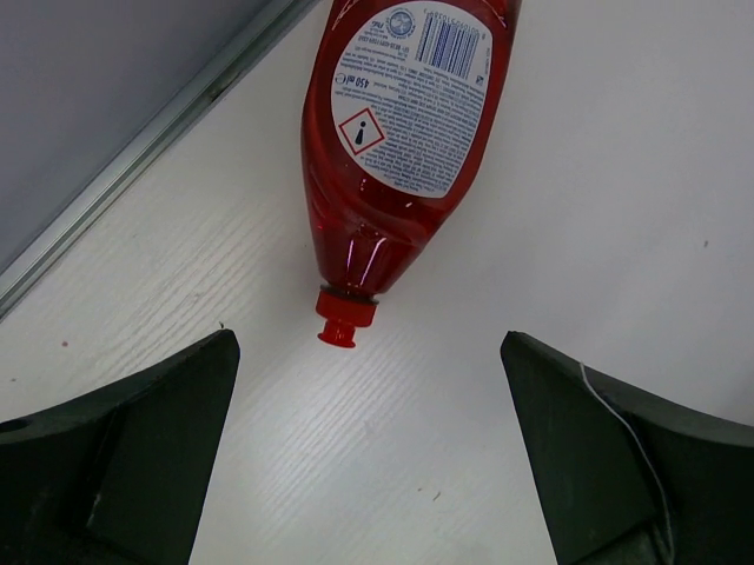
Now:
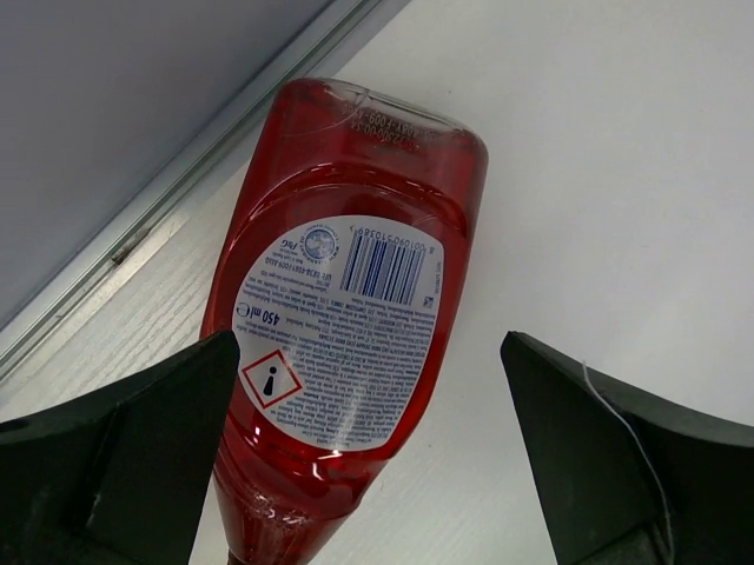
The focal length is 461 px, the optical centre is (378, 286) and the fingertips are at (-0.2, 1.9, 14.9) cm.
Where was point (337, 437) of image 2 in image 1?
[409, 182]
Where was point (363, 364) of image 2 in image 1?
[430, 123]
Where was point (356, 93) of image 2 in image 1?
out of view
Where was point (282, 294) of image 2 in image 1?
[371, 64]
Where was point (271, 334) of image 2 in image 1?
[362, 95]
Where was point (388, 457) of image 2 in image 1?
[446, 210]
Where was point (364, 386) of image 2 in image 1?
[431, 142]
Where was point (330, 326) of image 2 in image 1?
[407, 89]
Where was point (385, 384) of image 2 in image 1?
[446, 143]
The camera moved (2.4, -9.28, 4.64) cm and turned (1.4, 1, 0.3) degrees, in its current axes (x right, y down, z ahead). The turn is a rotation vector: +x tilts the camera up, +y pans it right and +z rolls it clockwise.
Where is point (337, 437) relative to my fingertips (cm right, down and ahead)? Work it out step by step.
Same point in image 1: (409, 182)
Lens distortion: small
Without the rotation = (409, 182) rotated by (-1.4, -1, -0.3) degrees = (400, 194)
Parallax in y = 194 − 437 = -243 px
Pixels from centre = 194 − 286 = -92 px
Depth = (focal length × move down − pixels from centre × move ahead) / parallax = (461 × (-9.28) − (-92) × 4.64) / (-243) = (-4278.08 − (-426.88)) / (-243) = -3851.2 / (-243) = 15.8 cm
Right of the camera = (x − centre x) × depth / focal length = (337 − 378) × 15.8 / 461 = -1.4 cm
Down from the camera = (y − centre y) × depth / focal length = (437 − 286) × 15.8 / 461 = 5.2 cm
Offset = (right, down, depth) − fingertips = (-1.4, 5.2, 15.8) − (-0.2, 1.9, 14.9) = (-1.2, 3.3, 0.9) cm
Between the fingers? no
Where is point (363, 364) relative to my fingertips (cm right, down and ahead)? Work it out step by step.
Same point in image 1: (430, 123)
Lens distortion: small
Without the rotation = (430, 123) rotated by (-1.4, -1, -0.3) degrees = (421, 136)
Parallax in y = 136 − 364 = -228 px
Pixels from centre = 136 − 286 = -150 px
Depth = (focal length × move down − pixels from centre × move ahead) / parallax = (461 × (-9.28) − (-150) × 4.64) / (-228) = (-4278.08 − (-696)) / (-228) = -3582.08 / (-228) = 15.7 cm
Right of the camera = (x − centre x) × depth / focal length = (363 − 378) × 15.7 / 461 = -0.5 cm
Down from the camera = (y − centre y) × depth / focal length = (364 − 286) × 15.7 / 461 = 2.7 cm
Offset = (right, down, depth) − fingertips = (-0.5, 2.7, 15.7) − (-0.2, 1.9, 14.9) = (-0.3, 0.8, 0.8) cm
Between the fingers? maybe
